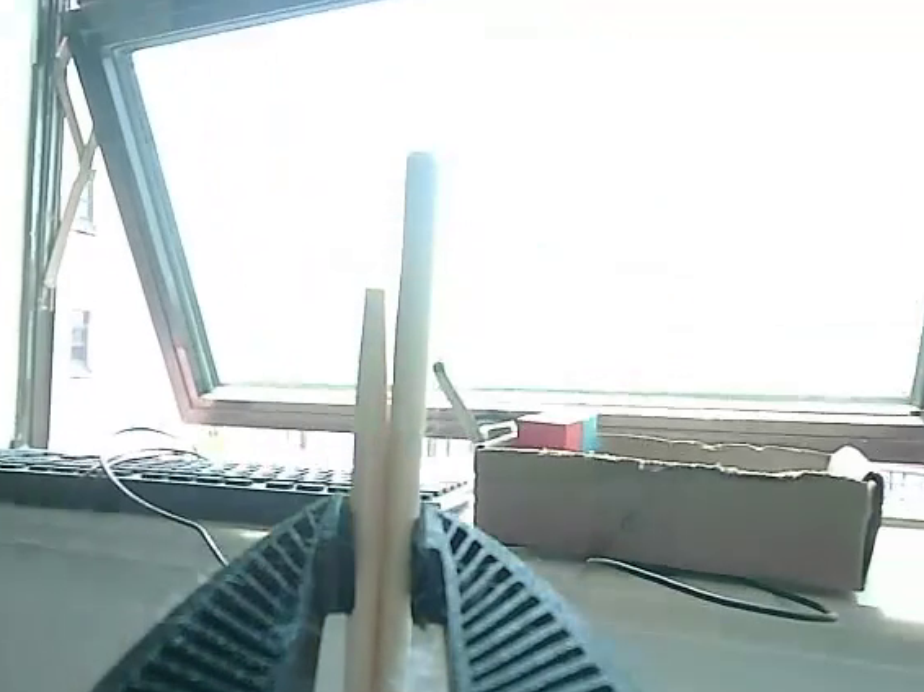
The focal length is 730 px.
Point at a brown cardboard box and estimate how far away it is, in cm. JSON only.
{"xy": [782, 516], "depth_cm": 31.2}
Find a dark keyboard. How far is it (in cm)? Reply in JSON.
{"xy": [245, 493], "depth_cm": 42.4}
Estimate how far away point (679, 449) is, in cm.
43.5
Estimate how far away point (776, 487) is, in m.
0.311
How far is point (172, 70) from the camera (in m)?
0.750
